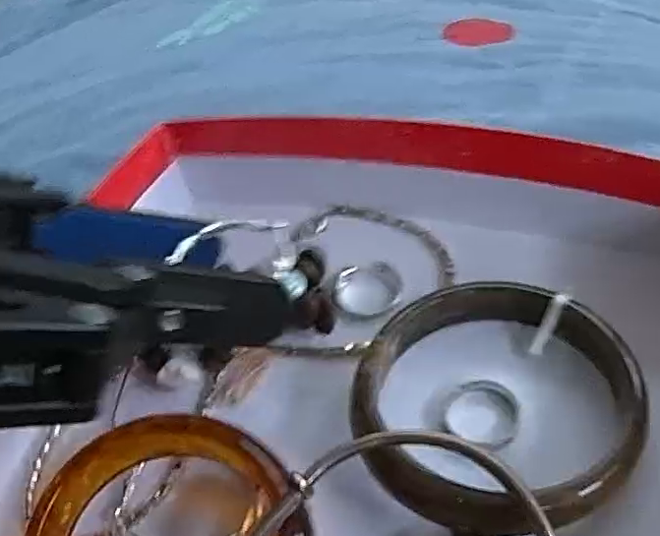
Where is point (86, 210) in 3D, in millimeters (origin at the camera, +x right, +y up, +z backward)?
(-67, 19, -159)

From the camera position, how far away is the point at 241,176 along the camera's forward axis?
223mm

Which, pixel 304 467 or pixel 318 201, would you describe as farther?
pixel 318 201

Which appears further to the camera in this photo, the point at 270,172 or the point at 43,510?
the point at 270,172

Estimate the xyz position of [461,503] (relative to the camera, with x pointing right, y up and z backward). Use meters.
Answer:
(0.027, -0.049, -0.117)

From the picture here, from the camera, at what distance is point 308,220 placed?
21.6 centimetres

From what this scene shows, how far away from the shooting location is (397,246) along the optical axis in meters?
0.20

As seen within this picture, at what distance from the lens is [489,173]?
0.604 feet

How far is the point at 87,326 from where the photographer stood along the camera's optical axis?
89 mm

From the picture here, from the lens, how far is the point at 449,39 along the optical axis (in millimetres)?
331

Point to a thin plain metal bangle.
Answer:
(541, 532)

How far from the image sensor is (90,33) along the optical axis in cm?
47.9

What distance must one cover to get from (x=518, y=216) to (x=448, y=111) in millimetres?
87

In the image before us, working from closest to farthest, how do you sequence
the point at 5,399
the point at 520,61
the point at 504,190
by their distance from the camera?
the point at 5,399
the point at 504,190
the point at 520,61

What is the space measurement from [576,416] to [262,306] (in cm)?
8.2

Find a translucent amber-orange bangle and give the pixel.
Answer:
(65, 526)

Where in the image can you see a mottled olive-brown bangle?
(615, 370)

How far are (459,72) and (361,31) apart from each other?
94 millimetres

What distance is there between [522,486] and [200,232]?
11.7 centimetres

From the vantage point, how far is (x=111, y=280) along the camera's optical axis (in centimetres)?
11.1
